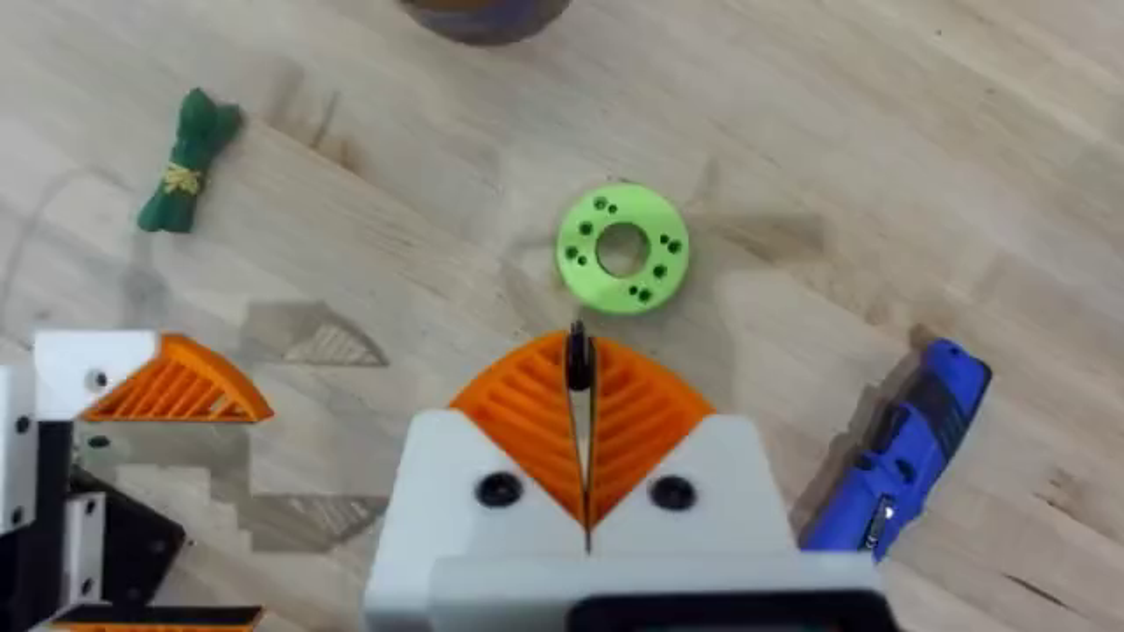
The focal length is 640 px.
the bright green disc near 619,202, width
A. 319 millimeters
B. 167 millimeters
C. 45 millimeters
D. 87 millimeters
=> D
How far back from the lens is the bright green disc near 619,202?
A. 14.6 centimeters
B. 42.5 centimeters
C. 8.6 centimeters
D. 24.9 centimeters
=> B
